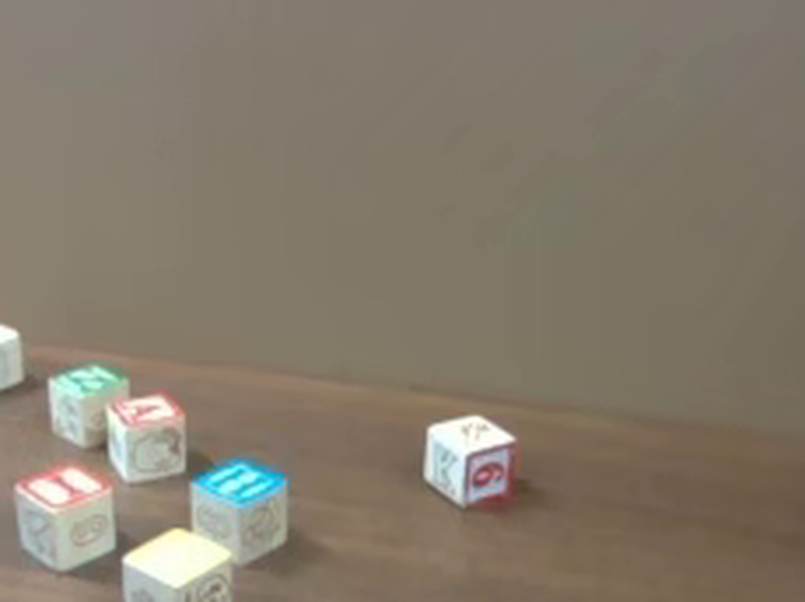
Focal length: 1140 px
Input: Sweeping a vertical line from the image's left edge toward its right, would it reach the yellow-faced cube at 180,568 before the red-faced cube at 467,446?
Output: yes
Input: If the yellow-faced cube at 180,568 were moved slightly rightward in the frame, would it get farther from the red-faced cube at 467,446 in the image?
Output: no
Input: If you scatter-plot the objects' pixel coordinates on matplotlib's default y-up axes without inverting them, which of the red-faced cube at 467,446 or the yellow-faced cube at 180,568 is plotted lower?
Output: the red-faced cube
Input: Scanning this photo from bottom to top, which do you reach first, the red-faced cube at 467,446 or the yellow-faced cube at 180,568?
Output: the yellow-faced cube
